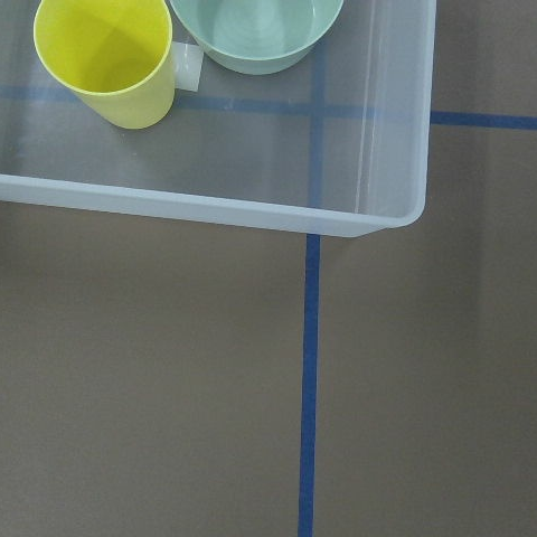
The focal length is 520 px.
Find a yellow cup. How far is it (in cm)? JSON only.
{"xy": [105, 57], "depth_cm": 35.5}
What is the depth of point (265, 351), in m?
0.36
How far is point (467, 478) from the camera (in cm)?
35.9
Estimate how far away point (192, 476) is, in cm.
34.9
